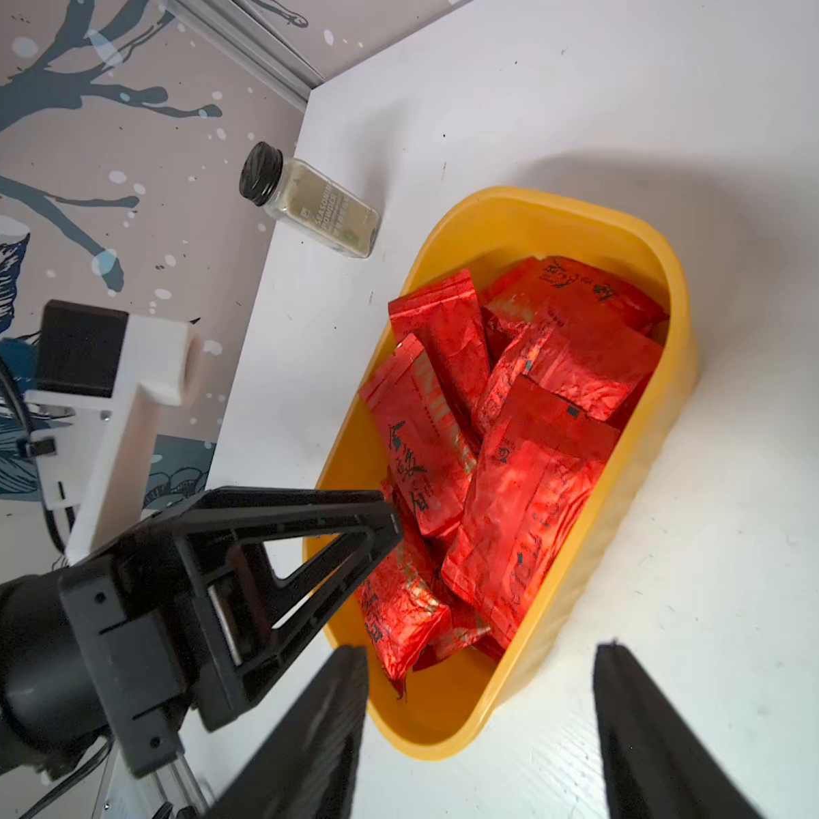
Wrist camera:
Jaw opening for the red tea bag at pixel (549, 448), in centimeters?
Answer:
4.8 cm
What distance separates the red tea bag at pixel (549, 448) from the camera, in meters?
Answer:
0.188 m
